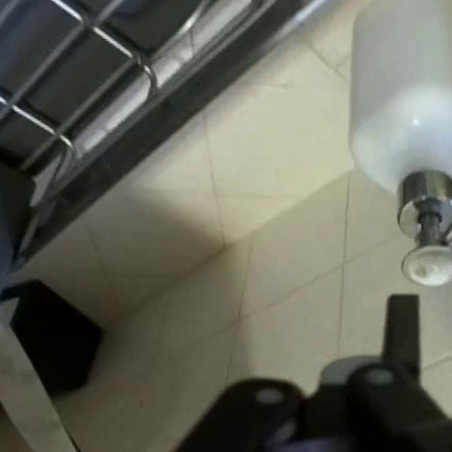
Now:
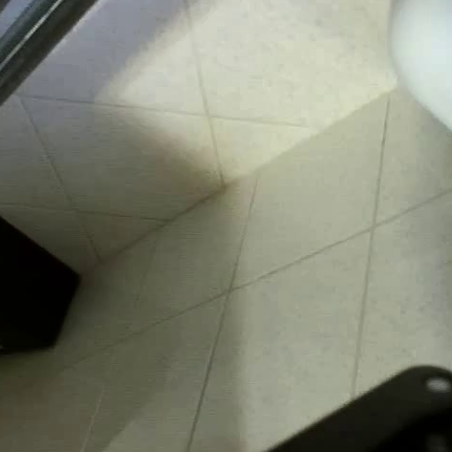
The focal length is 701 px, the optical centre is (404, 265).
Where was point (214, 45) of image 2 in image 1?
[222, 145]
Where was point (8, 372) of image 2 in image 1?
hidden
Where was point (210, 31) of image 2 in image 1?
[220, 135]
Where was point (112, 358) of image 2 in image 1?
[142, 386]
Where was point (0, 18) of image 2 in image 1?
[81, 138]
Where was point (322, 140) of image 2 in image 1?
[301, 208]
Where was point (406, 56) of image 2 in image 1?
[360, 154]
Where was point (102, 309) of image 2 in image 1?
[128, 351]
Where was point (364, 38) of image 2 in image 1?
[329, 135]
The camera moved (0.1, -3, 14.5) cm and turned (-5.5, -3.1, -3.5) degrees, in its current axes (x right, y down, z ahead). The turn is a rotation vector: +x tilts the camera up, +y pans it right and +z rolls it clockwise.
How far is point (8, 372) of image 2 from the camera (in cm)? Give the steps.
Match in image 1: hidden, so can't triangulate
Depth by eye ~ 56.9 cm
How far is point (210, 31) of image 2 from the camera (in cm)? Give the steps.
Match in image 1: (220, 135)
Lens distortion: small
With the camera's turn undone = (220, 135) rotated by (5.5, 3.1, 3.5) degrees = (267, 56)
Shift in x = 267 - 210 = 57 px
Pixels from centre = 267 - 404 = -137 px
Depth = (focal length * move right - pixels from centre * move ahead) / shift = (701 * 0.1 - (-137) * 14.5) / 57 = (70.1 - (-1986.5)) / 57 = 2056.6 / 57 = 36.1 cm
